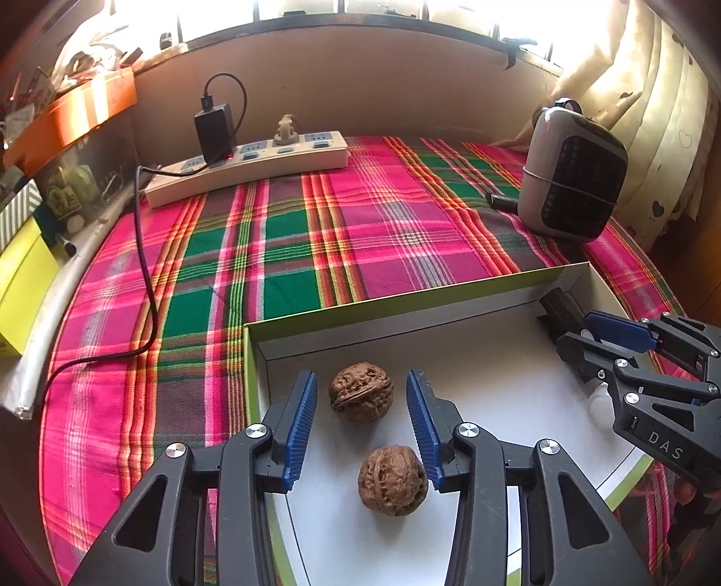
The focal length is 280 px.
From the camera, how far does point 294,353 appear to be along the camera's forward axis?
14.6 cm

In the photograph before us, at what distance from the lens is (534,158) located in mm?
186

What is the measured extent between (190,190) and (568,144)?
0.387m

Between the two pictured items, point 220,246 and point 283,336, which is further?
point 220,246

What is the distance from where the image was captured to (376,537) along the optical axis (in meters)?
0.092

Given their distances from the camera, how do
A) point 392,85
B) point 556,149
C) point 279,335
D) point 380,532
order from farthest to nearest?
point 392,85
point 556,149
point 279,335
point 380,532

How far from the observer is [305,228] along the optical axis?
0.218m

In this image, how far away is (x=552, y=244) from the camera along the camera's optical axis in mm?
226

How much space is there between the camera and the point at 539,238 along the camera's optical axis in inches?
8.91

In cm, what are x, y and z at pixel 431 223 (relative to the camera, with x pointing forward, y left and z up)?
(23.0, -6.2, 7.2)

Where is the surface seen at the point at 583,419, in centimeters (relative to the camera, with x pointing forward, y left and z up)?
(12.2, -14.1, -7.1)

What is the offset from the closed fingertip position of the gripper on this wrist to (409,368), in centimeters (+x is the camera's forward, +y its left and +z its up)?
(1.6, -2.7, 0.1)

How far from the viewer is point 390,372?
0.144m

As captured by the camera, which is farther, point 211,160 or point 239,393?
point 211,160

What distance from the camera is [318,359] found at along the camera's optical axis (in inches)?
5.83

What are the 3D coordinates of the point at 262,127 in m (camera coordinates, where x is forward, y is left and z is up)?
(0.380, 0.166, 0.304)

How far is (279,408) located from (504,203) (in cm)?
28.5

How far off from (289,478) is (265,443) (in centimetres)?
1.3

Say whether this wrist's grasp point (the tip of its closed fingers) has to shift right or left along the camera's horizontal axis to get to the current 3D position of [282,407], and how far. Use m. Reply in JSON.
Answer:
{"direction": "left", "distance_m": 0.028}

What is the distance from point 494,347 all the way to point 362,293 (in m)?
0.090

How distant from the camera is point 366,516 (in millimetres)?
99

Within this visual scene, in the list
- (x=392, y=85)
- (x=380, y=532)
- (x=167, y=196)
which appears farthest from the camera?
(x=392, y=85)

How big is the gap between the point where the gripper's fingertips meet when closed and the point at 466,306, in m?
0.077

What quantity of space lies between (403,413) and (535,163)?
0.232m

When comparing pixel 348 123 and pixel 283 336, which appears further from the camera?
pixel 348 123

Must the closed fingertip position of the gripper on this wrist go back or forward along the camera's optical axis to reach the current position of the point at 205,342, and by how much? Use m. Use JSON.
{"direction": "forward", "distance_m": 0.022}

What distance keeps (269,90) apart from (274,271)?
0.371 metres
